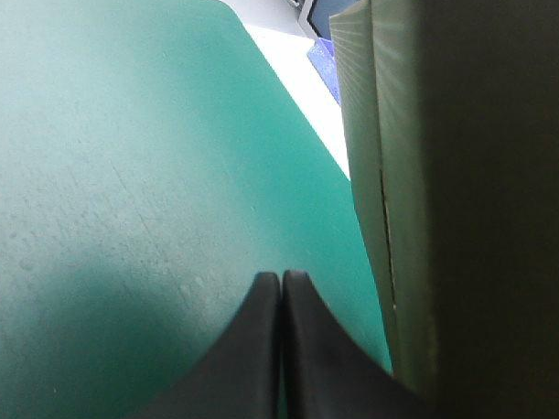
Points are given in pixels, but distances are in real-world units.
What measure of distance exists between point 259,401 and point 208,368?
1.3cm

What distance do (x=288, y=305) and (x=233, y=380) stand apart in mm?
29

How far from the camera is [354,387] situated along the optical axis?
6.9 centimetres

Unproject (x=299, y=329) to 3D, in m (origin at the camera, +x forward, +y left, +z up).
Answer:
(0.087, -0.004, -0.023)

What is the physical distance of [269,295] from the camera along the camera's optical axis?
10.1 cm

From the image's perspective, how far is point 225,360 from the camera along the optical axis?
0.077 m

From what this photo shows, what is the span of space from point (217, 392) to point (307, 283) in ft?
0.147

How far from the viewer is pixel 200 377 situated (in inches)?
2.85

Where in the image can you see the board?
[463, 217]

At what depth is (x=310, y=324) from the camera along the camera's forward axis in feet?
0.293

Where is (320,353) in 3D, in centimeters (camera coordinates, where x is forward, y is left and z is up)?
(7.9, -0.7, -2.5)

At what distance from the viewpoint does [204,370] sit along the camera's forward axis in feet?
0.244

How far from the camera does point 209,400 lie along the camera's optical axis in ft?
0.215

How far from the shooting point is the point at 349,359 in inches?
3.04
